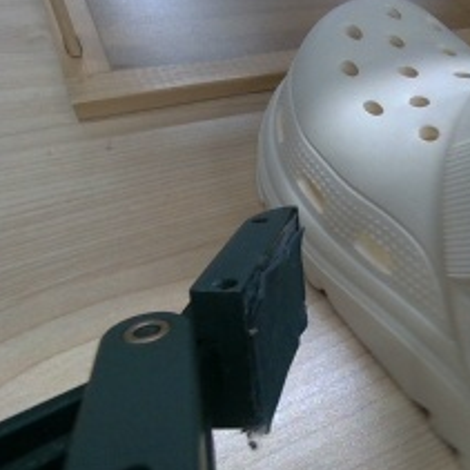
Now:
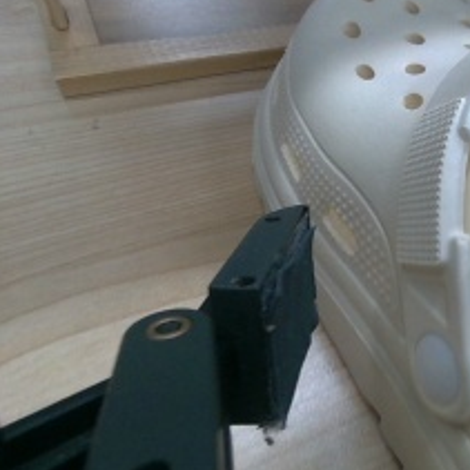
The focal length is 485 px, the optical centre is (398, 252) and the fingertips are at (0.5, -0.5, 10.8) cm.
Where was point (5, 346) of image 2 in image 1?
[35, 350]
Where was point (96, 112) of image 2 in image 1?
[110, 133]
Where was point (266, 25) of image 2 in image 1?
[265, 51]
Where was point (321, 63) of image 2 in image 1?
[326, 100]
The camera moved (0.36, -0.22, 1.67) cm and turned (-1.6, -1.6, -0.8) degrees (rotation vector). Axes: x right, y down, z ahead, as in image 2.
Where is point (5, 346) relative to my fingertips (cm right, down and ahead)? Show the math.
In image 1: (35, 350)
Lens distortion: small
With the camera's turn undone = (35, 350) rotated by (1.6, 1.6, 0.8) degrees = (56, 329)
Disparity in x = 56 - 5 = 51 px
Pixels from centre = 56 - 398 = -342 px
Depth = (focal length × move right - pixels from centre × move ahead) / disparity = (485 × 0.36 - (-342) × 1.67) / 51 = (174.6 - (-571.14)) / 51 = 745.74 / 51 = 14.6 cm
Right of the camera ≈ -12.0 cm
Down from the camera ≈ 2.9 cm
Offset = (right, down, depth) - fingertips = (-12.0, 2.9, 14.6) - (0.5, -0.5, 10.8) = (-12.5, 3.4, 3.8) cm
Would closing now pinch that exact spot? no
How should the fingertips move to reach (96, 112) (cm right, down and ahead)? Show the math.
In image 1: (110, 133)
Lens distortion: small
With the camera's turn undone = (110, 133) rotated by (1.6, 1.6, 0.8) degrees = (128, 117)
Disparity in x = 128 - 96 = 32 px
Pixels from centre = 128 - 398 = -270 px
Depth = (focal length × move right - pixels from centre × move ahead) / disparity = (485 × 0.36 - (-270) × 1.67) / 32 = (174.6 - (-450.9)) / 32 = 625.5 / 32 = 19.5 cm
Right of the camera = (x - centre x) × depth / focal length = (96 - 398) × 19.5 / 485 = -12.1 cm
Down from the camera = (y - centre y) × depth / focal length = (112 - 252) × 19.5 / 485 = -5.6 cm
Offset = (right, down, depth) - fingertips = (-12.1, -5.6, 19.5) - (0.5, -0.5, 10.8) = (-12.6, -5.1, 8.7) cm
Would closing now pinch that exact spot? no
